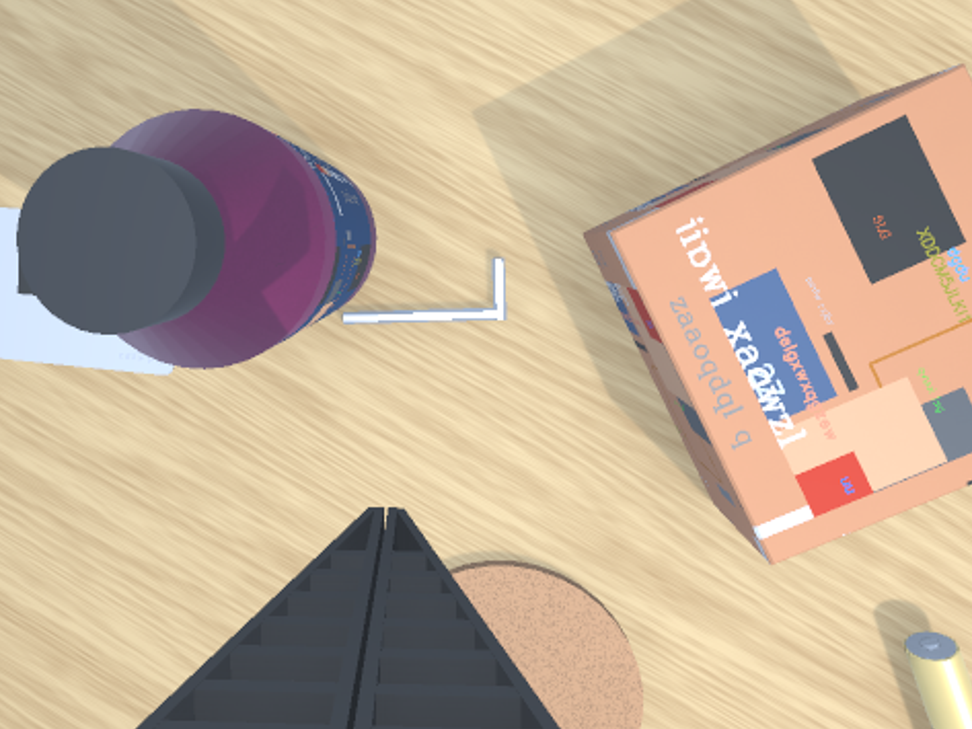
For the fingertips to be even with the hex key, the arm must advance 0.057m.
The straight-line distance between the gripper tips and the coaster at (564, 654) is 0.101m.
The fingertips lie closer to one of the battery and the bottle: the bottle.
